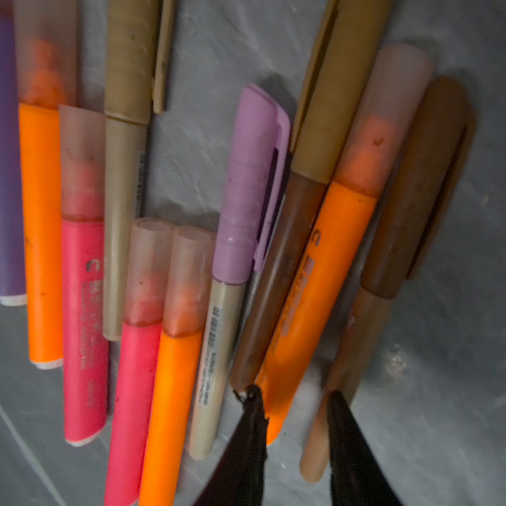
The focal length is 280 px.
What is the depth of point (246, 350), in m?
0.10
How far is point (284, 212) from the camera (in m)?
0.09
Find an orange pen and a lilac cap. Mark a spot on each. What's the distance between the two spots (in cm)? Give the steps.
Orange pen: pixel (192, 246), depth ≈ 9.8 cm
Lilac cap: pixel (263, 122), depth ≈ 8.3 cm
Gap across the image ≈ 4.3 cm
Depth gap = 9.8 - 8.3 = 1.5 cm
Total distance = sqrt(gap across the image^2 + depth gap^2) = sqrt(4.3^2 + 1.5^2) = 4.6 cm
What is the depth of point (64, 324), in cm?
11.2
